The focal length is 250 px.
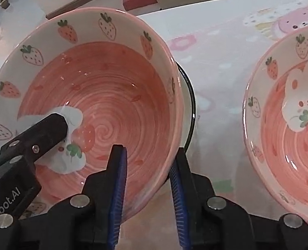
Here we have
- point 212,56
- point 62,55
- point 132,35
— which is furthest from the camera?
point 212,56

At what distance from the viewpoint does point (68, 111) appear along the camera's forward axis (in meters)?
0.171

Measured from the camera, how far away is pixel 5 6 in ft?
7.878

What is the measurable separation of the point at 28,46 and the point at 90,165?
0.285 feet

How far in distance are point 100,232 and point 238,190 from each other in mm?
124

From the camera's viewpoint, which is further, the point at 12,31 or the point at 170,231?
the point at 12,31

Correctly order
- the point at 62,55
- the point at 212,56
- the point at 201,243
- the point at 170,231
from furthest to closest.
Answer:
1. the point at 212,56
2. the point at 170,231
3. the point at 62,55
4. the point at 201,243

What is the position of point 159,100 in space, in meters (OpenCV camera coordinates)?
(0.004, -0.014, 0.143)

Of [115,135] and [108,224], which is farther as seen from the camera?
[115,135]

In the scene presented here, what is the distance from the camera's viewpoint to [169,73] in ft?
0.361

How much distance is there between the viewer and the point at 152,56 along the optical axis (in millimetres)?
126

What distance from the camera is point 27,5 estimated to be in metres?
2.112

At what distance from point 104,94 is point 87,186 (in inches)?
3.45

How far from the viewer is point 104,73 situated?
0.162 meters

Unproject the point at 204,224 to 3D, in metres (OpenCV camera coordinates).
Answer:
(0.016, 0.032, 0.076)

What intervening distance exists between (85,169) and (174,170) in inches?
3.25

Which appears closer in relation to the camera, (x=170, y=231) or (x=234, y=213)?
(x=234, y=213)

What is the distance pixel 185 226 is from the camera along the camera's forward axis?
7.6 cm

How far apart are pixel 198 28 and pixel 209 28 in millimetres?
12

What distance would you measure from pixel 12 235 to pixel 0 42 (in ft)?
8.559

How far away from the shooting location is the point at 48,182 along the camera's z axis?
153 mm

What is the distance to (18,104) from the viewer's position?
151 mm

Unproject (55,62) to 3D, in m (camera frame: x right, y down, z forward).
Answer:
(-0.065, -0.040, 0.154)
